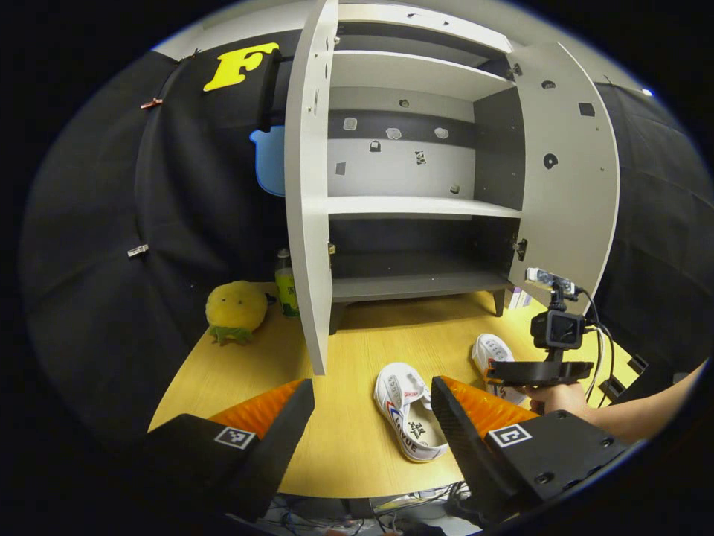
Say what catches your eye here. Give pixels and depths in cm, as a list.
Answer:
- green bottle (285,286): 58.0 cm
- yellow plush toy (234,309): 47.5 cm
- grey shoe cabinet (414,208): 44.5 cm

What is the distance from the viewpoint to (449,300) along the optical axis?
66.8 centimetres

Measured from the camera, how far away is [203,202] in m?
0.704

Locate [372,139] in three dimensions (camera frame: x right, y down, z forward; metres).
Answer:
(0.042, -0.444, 0.626)

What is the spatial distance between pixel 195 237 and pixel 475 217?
3.301 ft

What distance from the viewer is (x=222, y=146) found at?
2.072 ft

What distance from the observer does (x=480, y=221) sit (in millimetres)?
669

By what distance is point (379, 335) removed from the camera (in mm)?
532

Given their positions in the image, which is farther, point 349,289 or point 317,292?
point 349,289

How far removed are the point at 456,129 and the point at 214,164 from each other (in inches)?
32.77

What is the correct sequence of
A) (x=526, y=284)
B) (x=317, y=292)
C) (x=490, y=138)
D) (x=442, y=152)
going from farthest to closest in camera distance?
(x=442, y=152) > (x=490, y=138) > (x=526, y=284) > (x=317, y=292)

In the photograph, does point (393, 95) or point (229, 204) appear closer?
point (393, 95)

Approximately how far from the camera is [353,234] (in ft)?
2.443

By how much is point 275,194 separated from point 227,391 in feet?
2.137

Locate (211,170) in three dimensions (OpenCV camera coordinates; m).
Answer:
(-0.521, -0.390, 0.662)

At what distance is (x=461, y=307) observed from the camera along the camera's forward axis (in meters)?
0.632

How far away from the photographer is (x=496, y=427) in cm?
7.1

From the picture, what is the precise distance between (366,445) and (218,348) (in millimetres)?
397
